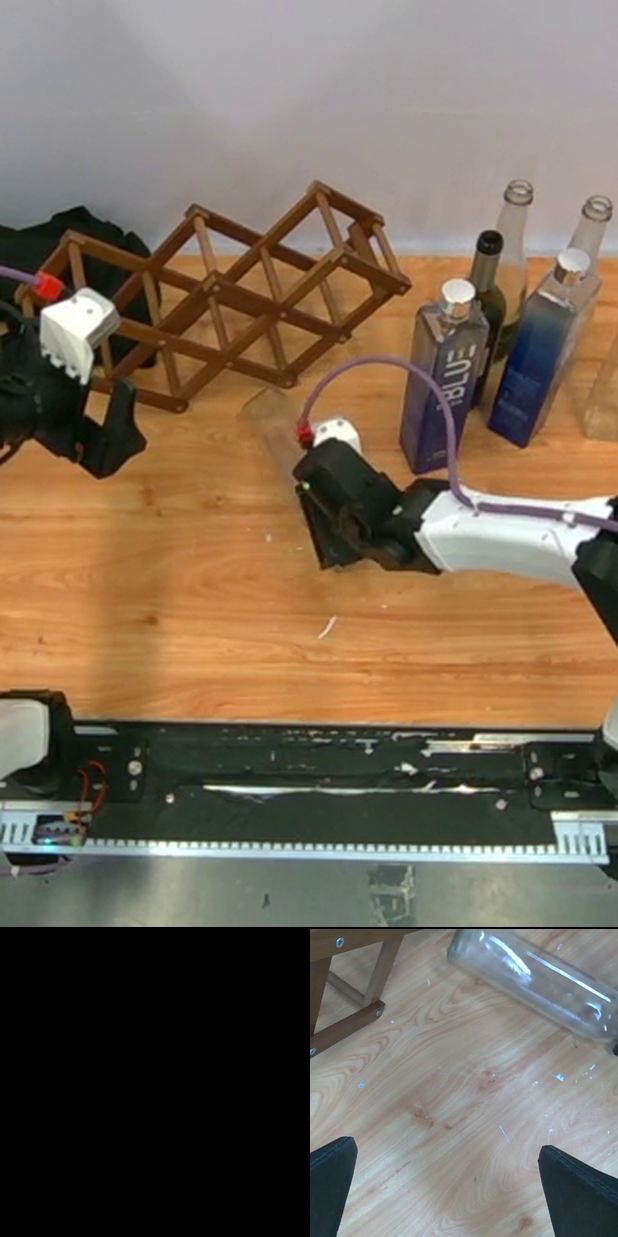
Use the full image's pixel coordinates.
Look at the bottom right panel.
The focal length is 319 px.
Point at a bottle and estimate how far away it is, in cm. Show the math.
Position in the image: (542, 984)
Opposite edges: (530, 1007), (557, 957)
Size in the image = √((557 − 530)² + (1007 − 957)²) = 57 px
Actual size ≈ 6.8 cm
Depth = focal length × actual size / size in the image = 319 × 6.8 / 57 = 38.1 cm
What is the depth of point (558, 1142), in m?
0.37
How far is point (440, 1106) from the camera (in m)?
0.37
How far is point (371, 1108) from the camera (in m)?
0.37
